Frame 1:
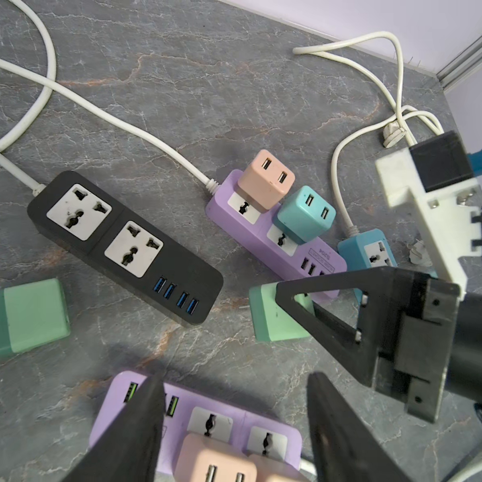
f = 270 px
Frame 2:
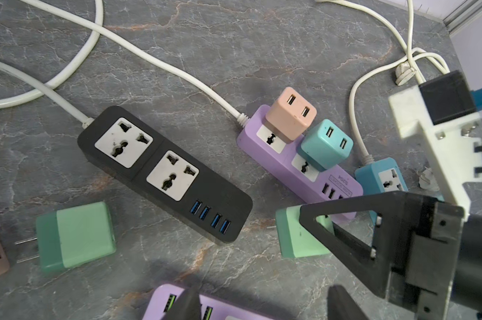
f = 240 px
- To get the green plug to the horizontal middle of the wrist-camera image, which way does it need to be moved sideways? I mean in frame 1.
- right
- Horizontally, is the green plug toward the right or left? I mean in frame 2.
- left
